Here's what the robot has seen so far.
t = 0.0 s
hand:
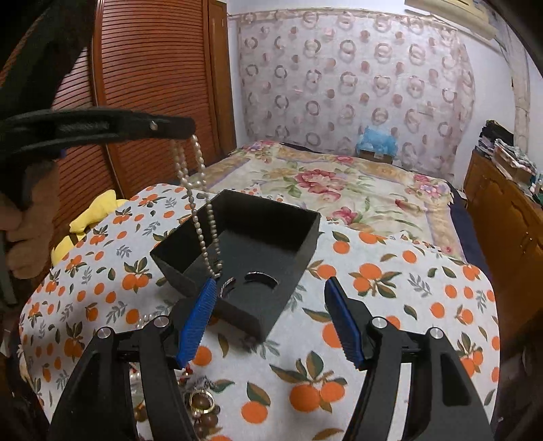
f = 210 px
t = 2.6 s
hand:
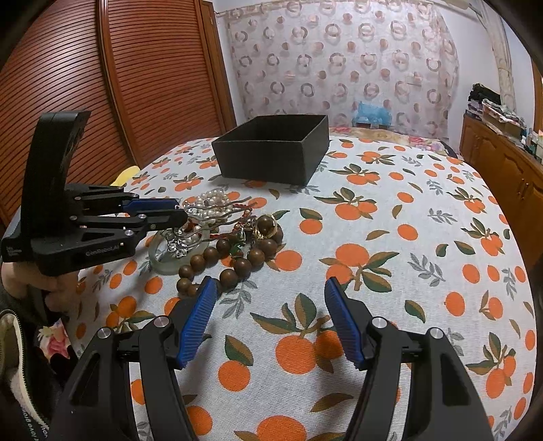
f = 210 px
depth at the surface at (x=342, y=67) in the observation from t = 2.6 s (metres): 1.43
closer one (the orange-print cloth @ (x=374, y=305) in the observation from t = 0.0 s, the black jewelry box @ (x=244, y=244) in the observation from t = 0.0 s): orange-print cloth
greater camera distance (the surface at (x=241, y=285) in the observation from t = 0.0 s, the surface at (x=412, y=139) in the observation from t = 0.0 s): surface at (x=412, y=139) in the observation from t = 0.0 s
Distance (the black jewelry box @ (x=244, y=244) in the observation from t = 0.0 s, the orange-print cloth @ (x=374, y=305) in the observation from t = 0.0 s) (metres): 0.17
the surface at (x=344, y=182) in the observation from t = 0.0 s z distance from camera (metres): 0.99
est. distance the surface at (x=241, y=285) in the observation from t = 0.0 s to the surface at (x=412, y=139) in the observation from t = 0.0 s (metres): 1.97
